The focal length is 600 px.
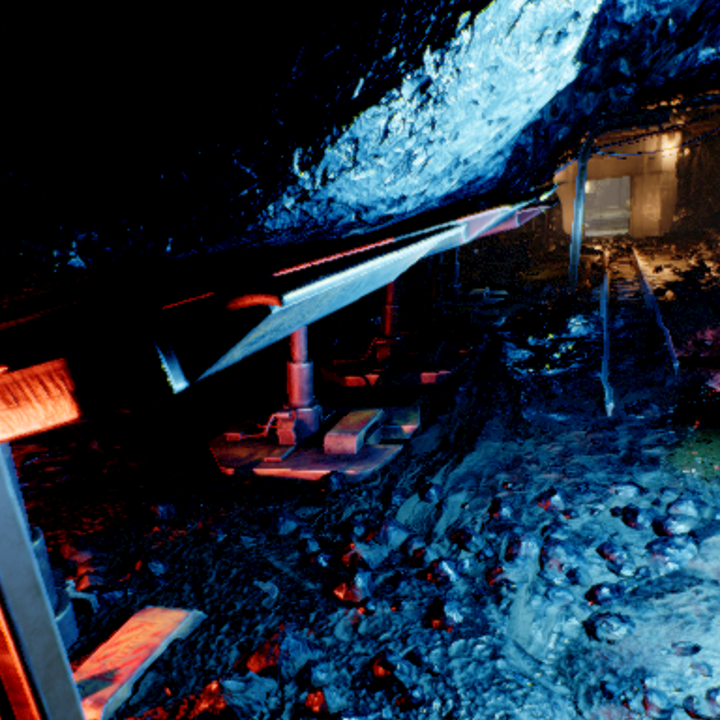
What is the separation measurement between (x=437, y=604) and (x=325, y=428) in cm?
342

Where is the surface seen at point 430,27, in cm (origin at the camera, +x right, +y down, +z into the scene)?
(14, -63, 123)

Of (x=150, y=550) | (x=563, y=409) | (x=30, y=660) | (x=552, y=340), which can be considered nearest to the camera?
(x=30, y=660)

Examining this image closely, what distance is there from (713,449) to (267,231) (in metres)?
5.33

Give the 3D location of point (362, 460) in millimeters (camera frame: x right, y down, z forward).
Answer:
(43, 953, 5520)

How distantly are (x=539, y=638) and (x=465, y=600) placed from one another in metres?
0.51

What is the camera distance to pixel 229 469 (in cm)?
581

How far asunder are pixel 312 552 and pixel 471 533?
1.15m

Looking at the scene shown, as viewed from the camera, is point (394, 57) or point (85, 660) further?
point (85, 660)

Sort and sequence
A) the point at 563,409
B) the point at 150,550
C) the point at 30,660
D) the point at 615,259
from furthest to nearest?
the point at 615,259 → the point at 563,409 → the point at 150,550 → the point at 30,660

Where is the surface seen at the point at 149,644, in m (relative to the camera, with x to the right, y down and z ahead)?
(-1.13, 1.54, 3.17)

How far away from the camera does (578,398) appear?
22.6ft

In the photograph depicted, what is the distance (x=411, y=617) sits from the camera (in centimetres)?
336

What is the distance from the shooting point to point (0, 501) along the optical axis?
152 cm

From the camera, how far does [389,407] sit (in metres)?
6.87

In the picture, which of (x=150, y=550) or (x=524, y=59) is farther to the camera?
(x=150, y=550)

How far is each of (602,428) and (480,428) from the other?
1243mm

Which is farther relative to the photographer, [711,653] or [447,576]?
[447,576]

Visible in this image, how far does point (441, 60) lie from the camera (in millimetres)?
1302

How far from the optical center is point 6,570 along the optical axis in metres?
1.53

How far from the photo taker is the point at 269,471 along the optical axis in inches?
222

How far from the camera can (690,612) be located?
3128 mm

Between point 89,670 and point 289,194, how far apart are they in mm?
2866
